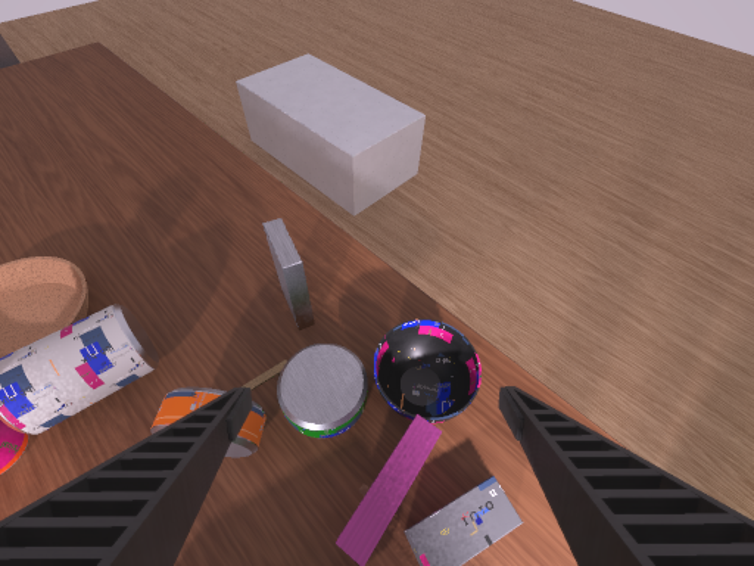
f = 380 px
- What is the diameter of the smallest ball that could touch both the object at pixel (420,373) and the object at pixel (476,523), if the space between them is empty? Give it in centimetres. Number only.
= 5.4
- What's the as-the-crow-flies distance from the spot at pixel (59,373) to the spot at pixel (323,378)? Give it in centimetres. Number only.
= 22.0
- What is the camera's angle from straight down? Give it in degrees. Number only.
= 36
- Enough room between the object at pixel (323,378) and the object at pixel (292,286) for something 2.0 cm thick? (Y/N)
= Y
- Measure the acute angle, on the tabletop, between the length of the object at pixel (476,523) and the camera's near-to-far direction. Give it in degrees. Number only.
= 61
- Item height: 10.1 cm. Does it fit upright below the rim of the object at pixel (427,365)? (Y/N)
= N
